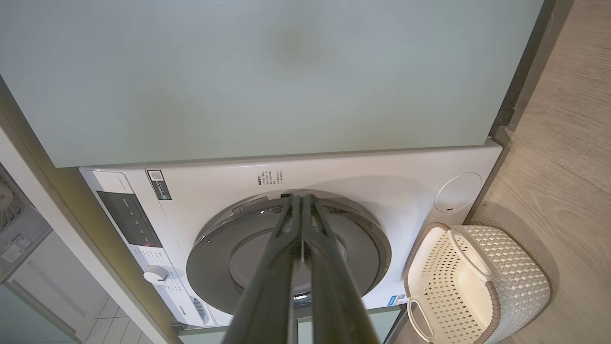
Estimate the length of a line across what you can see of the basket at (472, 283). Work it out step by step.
Real size ≈ 31.2 cm
Endpoints: (404, 283), (548, 283)
Size in the image = 548 - 404 = 144 px
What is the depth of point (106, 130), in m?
0.335
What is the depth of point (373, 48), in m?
0.323
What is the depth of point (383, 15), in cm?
30.2
